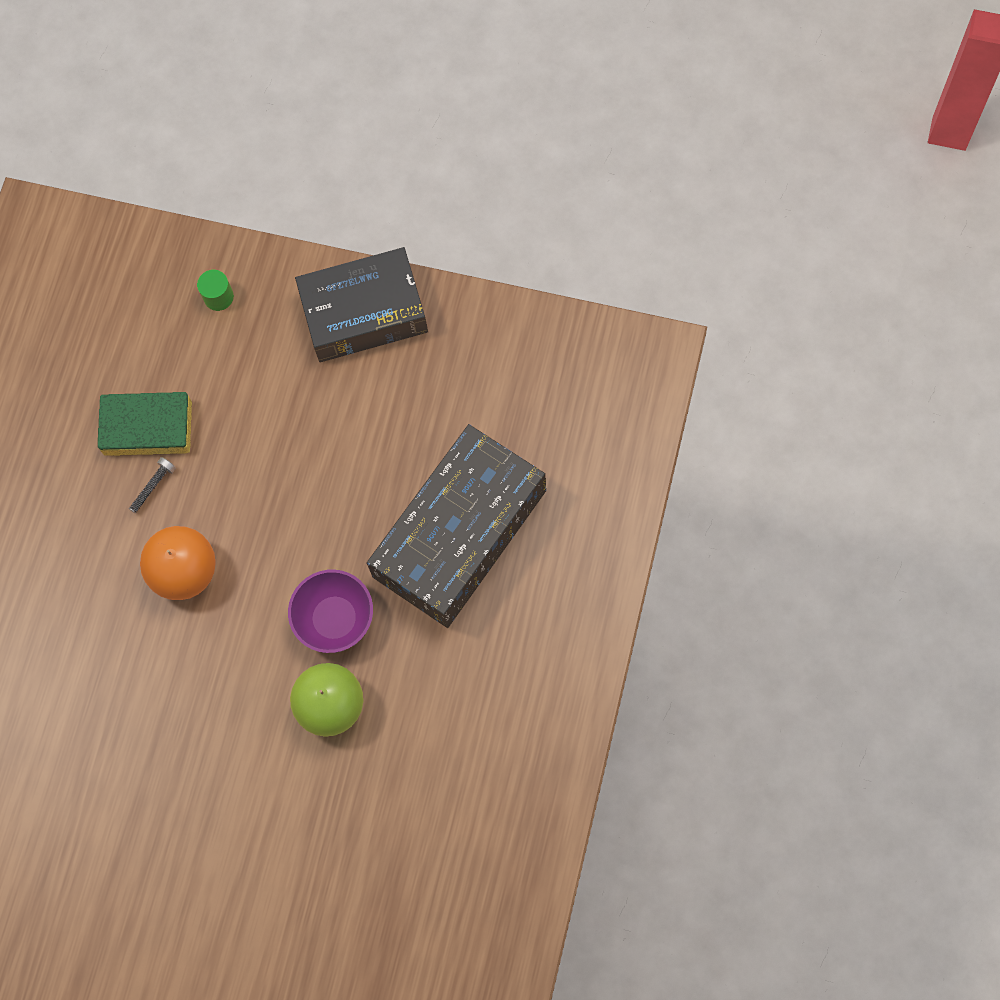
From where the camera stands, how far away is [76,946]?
5.561 feet

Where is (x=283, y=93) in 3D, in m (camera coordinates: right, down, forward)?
(-0.364, -0.683, 2.980)

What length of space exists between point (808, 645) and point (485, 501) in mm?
1056

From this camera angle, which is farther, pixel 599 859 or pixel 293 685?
pixel 599 859

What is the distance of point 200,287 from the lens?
1.858 metres

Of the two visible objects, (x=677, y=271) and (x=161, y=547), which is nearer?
(x=161, y=547)

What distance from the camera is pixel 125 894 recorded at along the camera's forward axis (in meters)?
1.708

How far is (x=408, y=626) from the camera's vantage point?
177.6cm

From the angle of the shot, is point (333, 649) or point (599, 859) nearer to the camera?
point (333, 649)

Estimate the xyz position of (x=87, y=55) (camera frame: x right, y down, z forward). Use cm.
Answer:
(-70.2, -75.6, 301.7)

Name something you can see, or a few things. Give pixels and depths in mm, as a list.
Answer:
- box (361,304): 1835 mm
- cylinder (215,290): 1857 mm

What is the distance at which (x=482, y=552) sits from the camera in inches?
68.23

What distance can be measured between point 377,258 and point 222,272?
16.5cm

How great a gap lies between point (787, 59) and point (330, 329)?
1.423 meters

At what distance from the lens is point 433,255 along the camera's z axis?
9.451 feet

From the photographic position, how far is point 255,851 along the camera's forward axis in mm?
1715

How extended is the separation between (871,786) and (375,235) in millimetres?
1171

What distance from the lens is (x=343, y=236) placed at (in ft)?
9.505
